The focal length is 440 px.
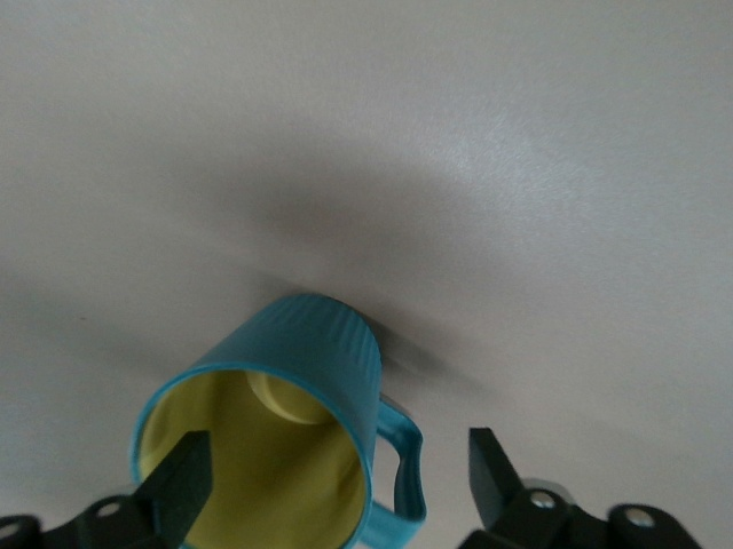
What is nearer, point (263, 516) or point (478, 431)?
point (478, 431)

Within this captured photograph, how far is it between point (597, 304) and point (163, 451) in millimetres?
205

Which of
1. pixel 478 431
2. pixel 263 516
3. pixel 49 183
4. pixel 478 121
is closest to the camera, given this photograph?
pixel 478 431

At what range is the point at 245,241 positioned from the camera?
0.740 ft

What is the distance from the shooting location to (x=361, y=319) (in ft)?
0.747

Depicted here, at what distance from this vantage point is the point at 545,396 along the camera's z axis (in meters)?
0.231

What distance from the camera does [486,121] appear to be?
0.668ft

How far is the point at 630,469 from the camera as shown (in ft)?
0.774

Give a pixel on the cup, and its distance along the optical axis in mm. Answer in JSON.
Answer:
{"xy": [288, 424], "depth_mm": 234}

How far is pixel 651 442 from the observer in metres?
0.232

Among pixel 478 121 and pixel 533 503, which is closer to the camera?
pixel 533 503

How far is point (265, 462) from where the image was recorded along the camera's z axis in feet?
0.681

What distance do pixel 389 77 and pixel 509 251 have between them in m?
0.099

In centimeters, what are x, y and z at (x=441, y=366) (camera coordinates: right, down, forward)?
(3.8, 4.7, 23.2)

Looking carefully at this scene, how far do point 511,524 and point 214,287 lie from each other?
7.21 inches

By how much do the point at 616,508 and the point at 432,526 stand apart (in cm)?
18.1

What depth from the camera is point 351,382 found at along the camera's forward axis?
0.171 meters

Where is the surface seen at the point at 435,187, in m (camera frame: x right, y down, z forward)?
(0.032, -0.043, 0.212)
